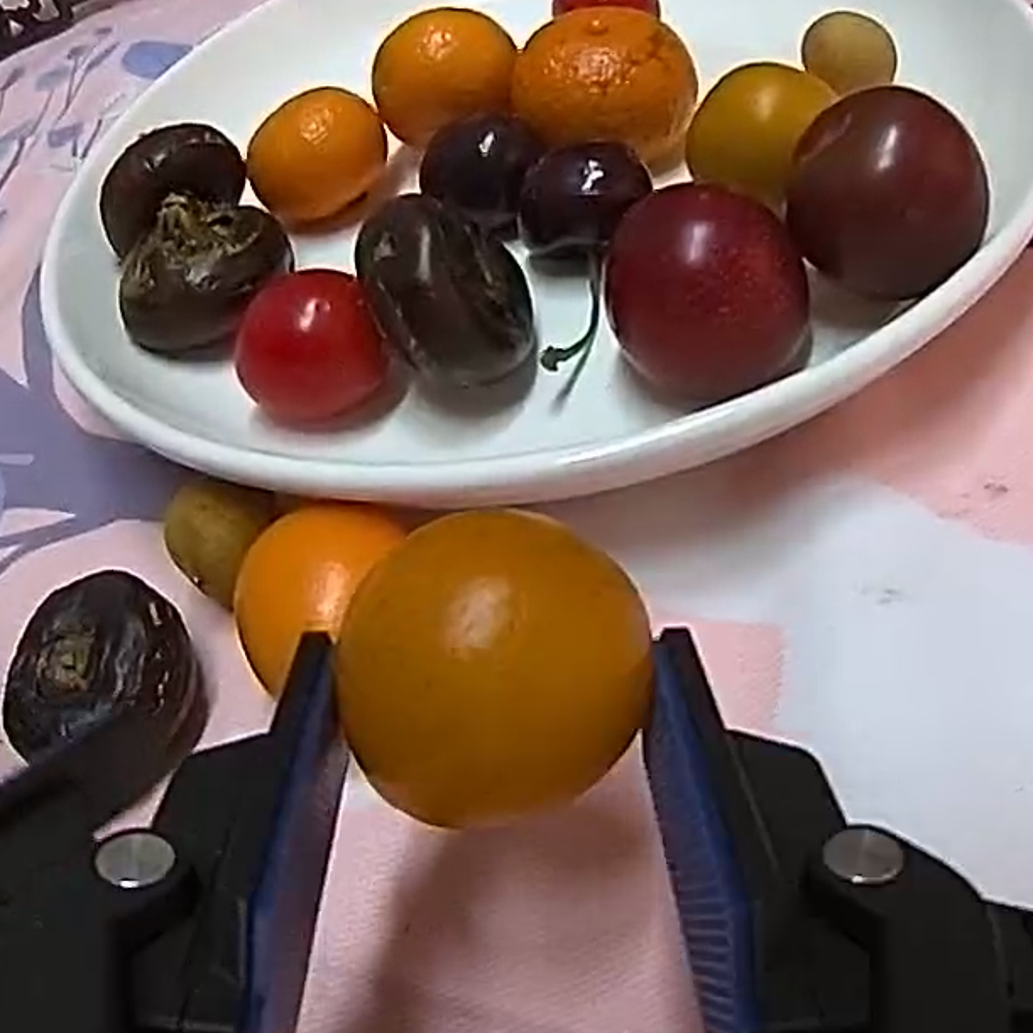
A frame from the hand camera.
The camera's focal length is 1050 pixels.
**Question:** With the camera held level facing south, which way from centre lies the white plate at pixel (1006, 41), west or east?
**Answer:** west

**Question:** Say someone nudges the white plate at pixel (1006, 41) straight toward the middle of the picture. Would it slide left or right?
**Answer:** left

